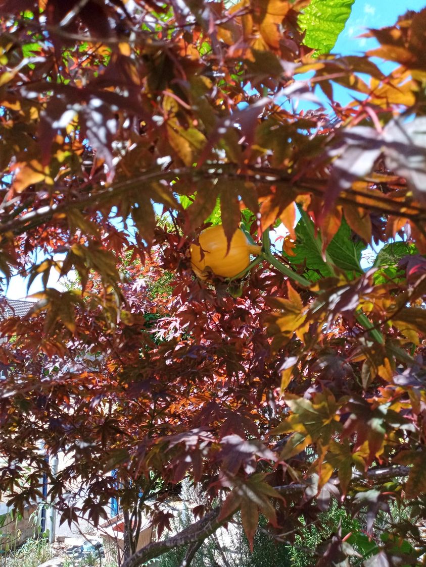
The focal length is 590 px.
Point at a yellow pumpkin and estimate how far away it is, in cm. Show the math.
Location: (220, 254)
Endpoints: (191, 256), (261, 248)
Span in the image = sqrt((261 - 191)**2 + (256 - 248)**2) = 70 px
True span ~ 11.6 cm
Distance = focal length * true span / span in the image = 590 * 11.6 / 70 = 97.8 cm
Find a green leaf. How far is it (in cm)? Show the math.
Location: (334, 251)
Endpoints: (283, 251), (360, 255)
Span in the image = sqrt((360 - 283)**2 + (255 - 251)**2) = 77 px
True span ~ 13.8 cm
Distance = focal length * true span / span in the image = 590 * 13.8 / 77 = 105.7 cm
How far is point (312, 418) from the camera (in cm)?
72.9
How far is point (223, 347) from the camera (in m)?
1.049
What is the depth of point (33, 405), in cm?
122.5
